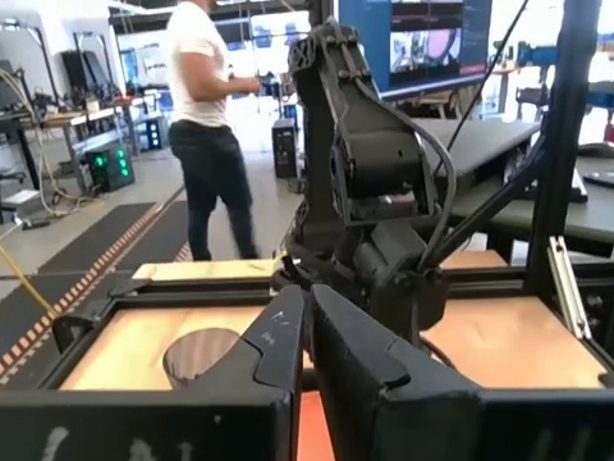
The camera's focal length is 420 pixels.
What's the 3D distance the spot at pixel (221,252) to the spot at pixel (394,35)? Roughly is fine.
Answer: 214 cm.
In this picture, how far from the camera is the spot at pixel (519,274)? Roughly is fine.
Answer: 75 cm.
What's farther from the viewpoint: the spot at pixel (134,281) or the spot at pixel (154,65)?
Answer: The spot at pixel (154,65).
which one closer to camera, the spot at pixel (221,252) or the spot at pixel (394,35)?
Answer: The spot at pixel (394,35).
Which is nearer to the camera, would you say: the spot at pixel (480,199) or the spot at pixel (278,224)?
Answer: The spot at pixel (480,199).
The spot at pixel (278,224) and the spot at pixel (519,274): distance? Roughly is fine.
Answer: 272 cm.
